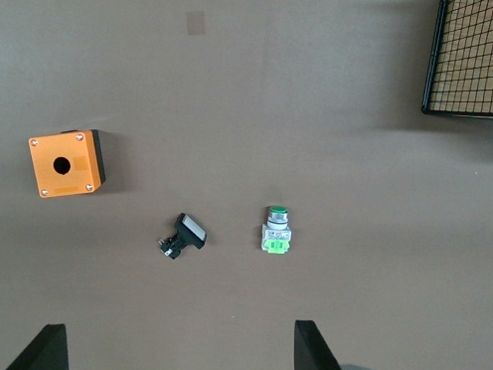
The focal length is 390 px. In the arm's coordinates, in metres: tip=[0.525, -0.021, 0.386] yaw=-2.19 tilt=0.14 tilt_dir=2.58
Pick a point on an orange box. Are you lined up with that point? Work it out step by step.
Orange box: pixel (67, 158)
Spot straight below the gripper: (198, 167)
Gap right in the image ≈ -0.162 m
Gap up in the image ≈ 0.026 m
Image right, in the arm's axes = (cos(yaw), sin(yaw)) = (cos(-2.19), sin(-2.19)) = (-0.580, -0.814)
Image up, in the arm's axes = (-sin(yaw), cos(yaw)) = (0.814, -0.580)
Move = gap right * image right + gap up * image up = -0.162 * (-0.580, -0.814) + 0.026 * (0.814, -0.580) = (0.115, 0.117) m
New position = tip + move = (0.525, -0.021) + (0.115, 0.117) = (0.640, 0.096) m
Length of the move = sqrt(0.115^2 + 0.117^2) = 0.164 m
Lined up (within 0.02 m)? 0.164 >= 0.02, so no
